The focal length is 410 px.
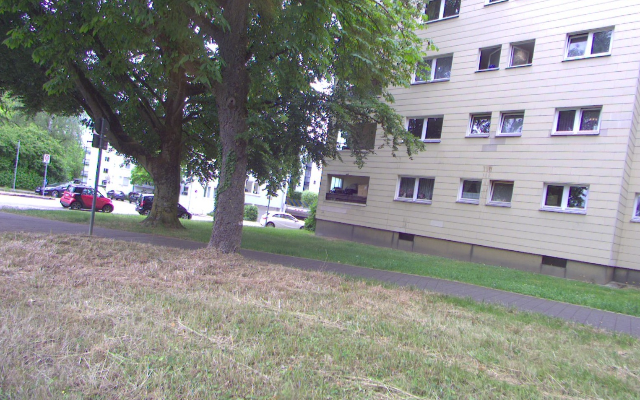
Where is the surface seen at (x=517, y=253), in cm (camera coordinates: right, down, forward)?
(747, 196, 1549)

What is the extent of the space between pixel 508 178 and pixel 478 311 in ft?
35.9

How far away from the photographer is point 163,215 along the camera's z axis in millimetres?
15369

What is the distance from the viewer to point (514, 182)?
16.0 m

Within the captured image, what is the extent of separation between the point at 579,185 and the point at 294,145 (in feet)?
35.8

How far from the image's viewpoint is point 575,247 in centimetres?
1419

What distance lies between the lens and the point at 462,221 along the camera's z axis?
17048 millimetres

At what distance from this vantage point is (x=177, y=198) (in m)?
15.8

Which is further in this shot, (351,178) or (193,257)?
(351,178)

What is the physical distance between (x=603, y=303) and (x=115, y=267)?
9.69m

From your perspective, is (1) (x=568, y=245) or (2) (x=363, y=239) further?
(2) (x=363, y=239)

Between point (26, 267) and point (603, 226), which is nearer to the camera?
point (26, 267)

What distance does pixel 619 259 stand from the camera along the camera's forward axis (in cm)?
1453

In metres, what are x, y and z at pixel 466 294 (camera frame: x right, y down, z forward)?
(2.85, 1.76, 7.93)

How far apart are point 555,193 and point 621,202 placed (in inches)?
86.6

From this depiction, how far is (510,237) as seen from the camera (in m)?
15.7

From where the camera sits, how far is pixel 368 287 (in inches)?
285

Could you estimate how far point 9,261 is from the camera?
5886mm

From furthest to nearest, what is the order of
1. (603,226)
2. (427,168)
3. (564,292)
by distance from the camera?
1. (427,168)
2. (603,226)
3. (564,292)

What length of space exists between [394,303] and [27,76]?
1602 cm

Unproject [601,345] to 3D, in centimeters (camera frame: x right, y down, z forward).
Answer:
(360, 179, 516)

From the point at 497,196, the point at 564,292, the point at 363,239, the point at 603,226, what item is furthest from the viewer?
the point at 363,239

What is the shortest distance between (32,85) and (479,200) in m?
16.3
